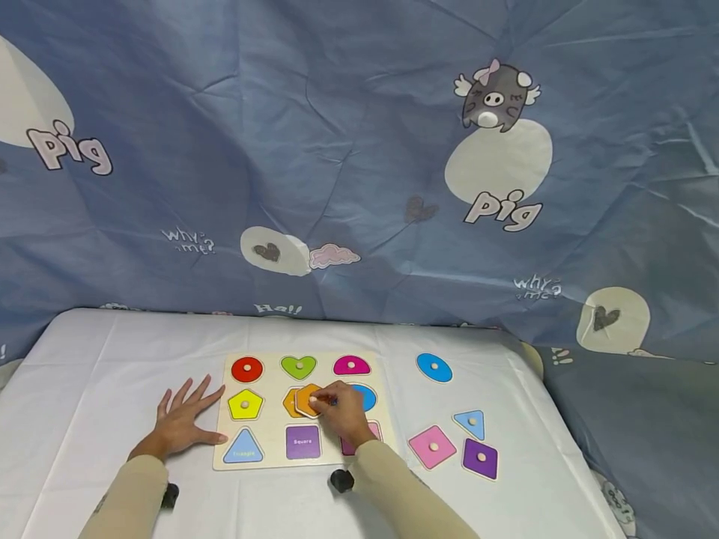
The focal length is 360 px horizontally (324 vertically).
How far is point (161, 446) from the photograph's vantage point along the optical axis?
0.467m

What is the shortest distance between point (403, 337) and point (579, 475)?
1.264 ft

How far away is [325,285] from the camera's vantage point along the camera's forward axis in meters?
0.656

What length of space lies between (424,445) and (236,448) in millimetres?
311

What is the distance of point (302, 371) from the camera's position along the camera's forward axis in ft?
2.205

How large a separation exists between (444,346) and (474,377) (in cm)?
8.7

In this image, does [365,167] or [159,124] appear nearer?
[159,124]

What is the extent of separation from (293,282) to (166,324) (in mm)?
291

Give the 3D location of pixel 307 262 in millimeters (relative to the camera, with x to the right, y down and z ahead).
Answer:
(-84, -13, 571)

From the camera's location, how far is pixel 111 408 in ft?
1.793

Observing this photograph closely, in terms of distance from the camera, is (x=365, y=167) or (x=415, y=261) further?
(x=415, y=261)

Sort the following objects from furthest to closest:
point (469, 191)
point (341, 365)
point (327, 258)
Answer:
point (341, 365) → point (327, 258) → point (469, 191)

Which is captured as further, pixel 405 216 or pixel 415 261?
pixel 415 261

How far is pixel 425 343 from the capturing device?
2.643 ft

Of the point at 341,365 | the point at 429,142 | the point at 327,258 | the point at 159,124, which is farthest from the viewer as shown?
the point at 341,365

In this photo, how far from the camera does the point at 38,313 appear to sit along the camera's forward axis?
1.982 ft

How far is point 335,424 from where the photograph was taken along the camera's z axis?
56.5 centimetres

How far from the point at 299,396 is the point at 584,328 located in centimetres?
51.7

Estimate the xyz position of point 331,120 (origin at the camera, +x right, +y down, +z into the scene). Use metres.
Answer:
(-0.034, -0.200, 0.433)

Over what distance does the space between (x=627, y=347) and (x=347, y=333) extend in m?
0.472

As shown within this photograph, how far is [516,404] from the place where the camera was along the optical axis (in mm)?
726

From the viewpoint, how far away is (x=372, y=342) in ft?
2.558

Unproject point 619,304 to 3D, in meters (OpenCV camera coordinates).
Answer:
(0.412, 0.061, 0.621)
